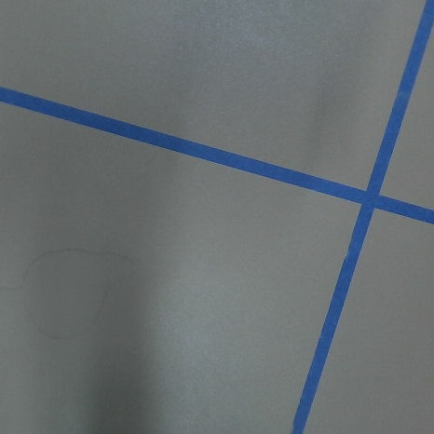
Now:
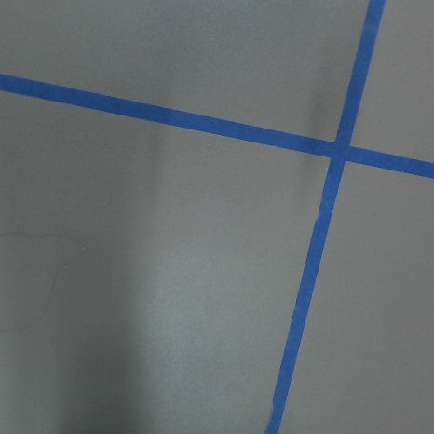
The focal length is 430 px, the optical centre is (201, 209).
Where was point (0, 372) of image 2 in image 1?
[48, 376]
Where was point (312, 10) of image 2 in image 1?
[353, 75]
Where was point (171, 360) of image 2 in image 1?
[204, 377]
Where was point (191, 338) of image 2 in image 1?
[224, 357]
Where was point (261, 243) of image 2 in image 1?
[293, 275]
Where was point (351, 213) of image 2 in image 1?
[376, 255]
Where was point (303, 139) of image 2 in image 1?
[337, 186]
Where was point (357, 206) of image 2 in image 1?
[382, 248]
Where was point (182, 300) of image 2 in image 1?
[218, 322]
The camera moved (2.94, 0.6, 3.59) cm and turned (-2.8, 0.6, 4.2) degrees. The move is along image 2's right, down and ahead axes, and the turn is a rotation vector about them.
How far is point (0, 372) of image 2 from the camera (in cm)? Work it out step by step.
Same point in image 1: (48, 376)
Lens distortion: small
With the camera's turn undone = (48, 376) rotated by (2.8, -0.6, -4.2) degrees = (57, 363)
Shift in x = 57 - 0 = 57 px
Pixels from centre = 57 - 201 = -144 px
Depth = (focal length × move right - pixels from centre × move ahead) / shift = (430 × 2.94 - (-144) × 3.59) / 57 = (1264.2 - (-516.96)) / 57 = 1781.16 / 57 = 31.2 cm
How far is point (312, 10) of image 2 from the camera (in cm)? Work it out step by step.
Same point in image 1: (353, 75)
Lens distortion: small
With the camera's turn undone = (353, 75) rotated by (2.8, -0.6, -4.2) degrees = (339, 41)
Shift in y = 41 - 10 = 31 px
Pixels from centre = 41 - 209 = -168 px
Depth = (focal length × move down - pixels from centre × move ahead) / shift = (430 × 0.6 - (-168) × 3.59) / 31 = (258 - (-603.12)) / 31 = 861.12 / 31 = 27.8 cm
